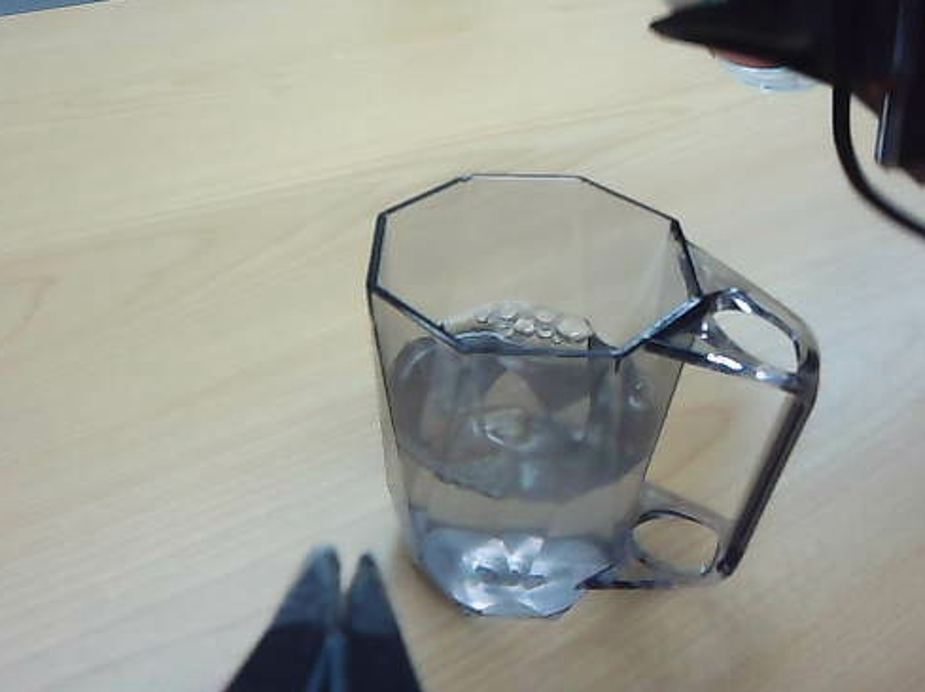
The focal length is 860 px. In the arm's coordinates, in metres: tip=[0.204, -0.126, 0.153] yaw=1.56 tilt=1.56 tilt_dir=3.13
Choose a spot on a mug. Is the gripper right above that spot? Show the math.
Mug: at (564, 392)
Spot straight below the gripper: below the picture
Offset right in the picture ≈ 0.036 m
Offset up in the picture ≈ 0.082 m
Picture right, in the arm's axes = (cos(yaw), sin(yaw)) = (cos(1.56), sin(1.56)) = (0.011, 1.000)
Picture up, in the arm's axes = (-sin(yaw), cos(yaw)) = (-1.000, 0.011)
Move = offset right · picture right + offset up · picture up = 0.036 · (0.011, 1.000) + 0.082 · (-1.000, 0.011) = (-0.082, 0.037) m
Target = tip + move = (0.204, -0.126) + (-0.082, 0.037) = (0.122, -0.089) m
Distance to move = √((-0.082)² + 0.037²) = 0.090 m
Lined up (within 0.02 m)? 0.090 ≥ 0.02, so no
